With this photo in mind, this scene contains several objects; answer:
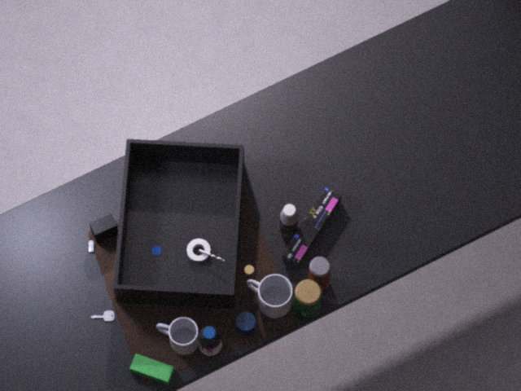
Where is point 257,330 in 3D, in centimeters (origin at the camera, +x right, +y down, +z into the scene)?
(-0.7, 34.0, 467.5)

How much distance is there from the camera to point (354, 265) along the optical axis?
4.74 meters

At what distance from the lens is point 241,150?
4.72 metres

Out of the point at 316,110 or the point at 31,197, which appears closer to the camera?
the point at 316,110

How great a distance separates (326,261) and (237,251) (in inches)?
9.07

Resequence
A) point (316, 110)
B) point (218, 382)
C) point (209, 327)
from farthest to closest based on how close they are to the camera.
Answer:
point (218, 382), point (316, 110), point (209, 327)

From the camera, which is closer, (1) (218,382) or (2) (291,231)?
(2) (291,231)

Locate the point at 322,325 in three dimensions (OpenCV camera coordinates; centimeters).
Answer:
(18.7, 38.9, 555.1)

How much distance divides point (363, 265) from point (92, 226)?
0.70m

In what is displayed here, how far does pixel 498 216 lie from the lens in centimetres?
478.2

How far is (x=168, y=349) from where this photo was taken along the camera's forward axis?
4.66 meters

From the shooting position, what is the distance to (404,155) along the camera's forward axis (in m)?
4.84

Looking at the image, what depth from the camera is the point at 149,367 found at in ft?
15.12

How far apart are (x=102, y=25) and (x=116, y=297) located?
58.18 inches

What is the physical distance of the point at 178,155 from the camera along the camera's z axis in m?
4.79

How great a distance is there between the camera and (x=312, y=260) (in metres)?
4.60

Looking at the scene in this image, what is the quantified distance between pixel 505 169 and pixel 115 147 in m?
1.43
